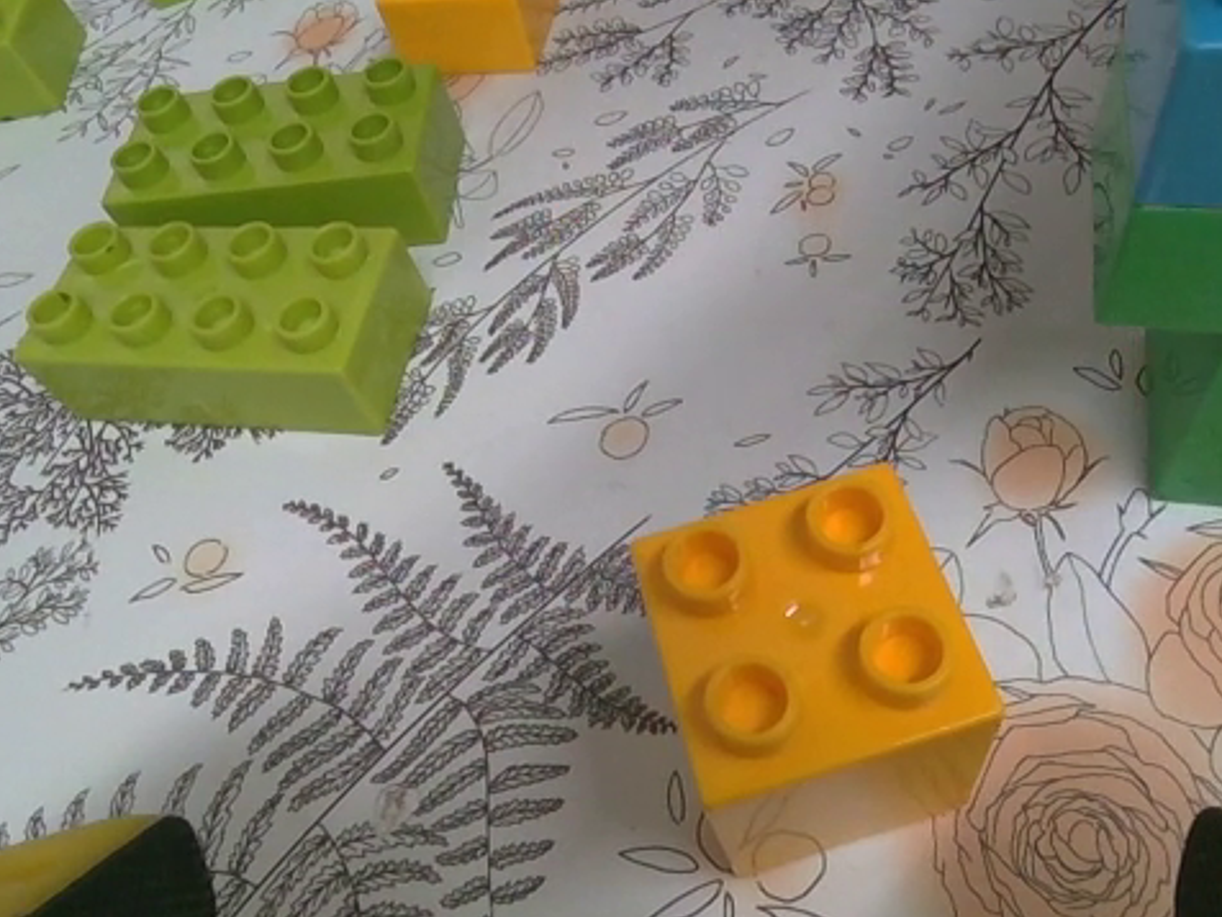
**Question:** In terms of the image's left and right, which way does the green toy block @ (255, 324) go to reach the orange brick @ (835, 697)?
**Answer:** Right

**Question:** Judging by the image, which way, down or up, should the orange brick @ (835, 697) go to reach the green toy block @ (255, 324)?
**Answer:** Up

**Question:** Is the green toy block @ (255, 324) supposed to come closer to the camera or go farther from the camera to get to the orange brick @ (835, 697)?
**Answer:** Closer

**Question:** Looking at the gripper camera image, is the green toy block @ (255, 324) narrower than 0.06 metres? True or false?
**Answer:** True

